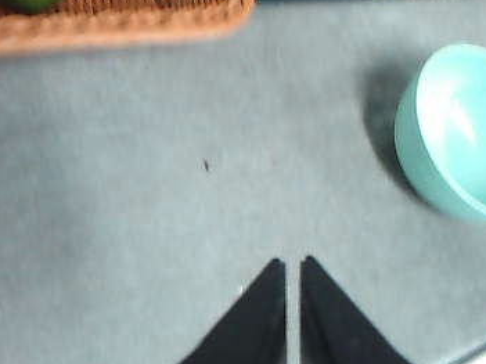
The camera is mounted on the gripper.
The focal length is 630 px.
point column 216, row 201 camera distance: 36 cm.
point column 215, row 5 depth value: 34 cm.
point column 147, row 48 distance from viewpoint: 37 cm.
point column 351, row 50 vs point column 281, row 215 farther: Point column 351, row 50.
